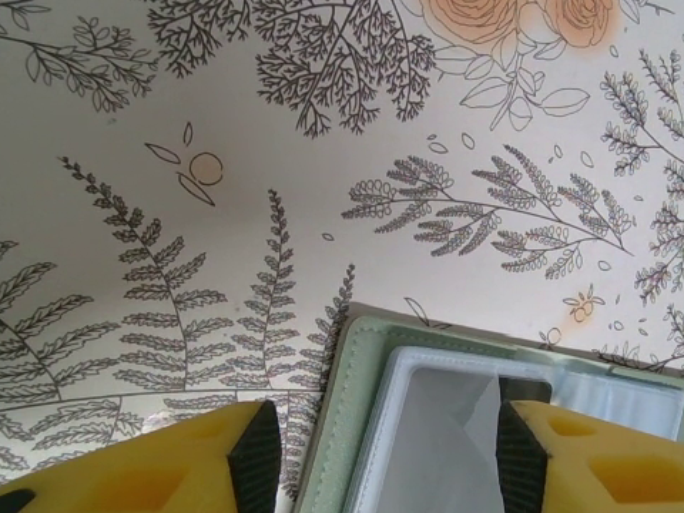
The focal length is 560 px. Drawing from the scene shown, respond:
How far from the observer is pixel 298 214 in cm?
13.6

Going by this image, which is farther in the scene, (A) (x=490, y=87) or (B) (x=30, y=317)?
(A) (x=490, y=87)

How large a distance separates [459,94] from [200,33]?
0.230ft

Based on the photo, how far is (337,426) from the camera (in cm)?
14.4

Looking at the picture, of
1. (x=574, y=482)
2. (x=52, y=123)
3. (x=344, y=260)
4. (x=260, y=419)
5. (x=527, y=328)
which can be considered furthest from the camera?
(x=527, y=328)

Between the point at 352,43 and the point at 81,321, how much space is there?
88 millimetres

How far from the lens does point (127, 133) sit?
118mm

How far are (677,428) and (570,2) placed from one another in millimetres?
157

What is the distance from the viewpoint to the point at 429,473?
0.531 ft

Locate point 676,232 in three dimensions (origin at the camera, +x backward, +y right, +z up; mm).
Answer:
(-196, 123, 9)

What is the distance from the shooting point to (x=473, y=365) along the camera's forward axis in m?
0.157

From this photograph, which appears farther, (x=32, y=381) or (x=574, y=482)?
(x=32, y=381)

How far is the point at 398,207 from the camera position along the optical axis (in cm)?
14.7

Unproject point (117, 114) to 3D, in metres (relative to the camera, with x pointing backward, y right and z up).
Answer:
(-0.116, -0.046, 0.030)

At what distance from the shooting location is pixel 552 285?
0.569 ft

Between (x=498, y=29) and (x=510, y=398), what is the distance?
0.106 meters

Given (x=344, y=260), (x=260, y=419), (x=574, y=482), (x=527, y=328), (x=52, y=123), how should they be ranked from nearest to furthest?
1. (x=574, y=482)
2. (x=260, y=419)
3. (x=52, y=123)
4. (x=344, y=260)
5. (x=527, y=328)

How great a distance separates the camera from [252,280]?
0.438 feet

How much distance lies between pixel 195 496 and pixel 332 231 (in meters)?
0.084

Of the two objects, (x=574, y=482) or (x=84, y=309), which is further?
(x=84, y=309)

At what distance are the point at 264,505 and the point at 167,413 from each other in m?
0.051

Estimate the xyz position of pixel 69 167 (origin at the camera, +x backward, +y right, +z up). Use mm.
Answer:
(-114, -55, 18)

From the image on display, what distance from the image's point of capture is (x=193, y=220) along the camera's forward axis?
12.6 centimetres
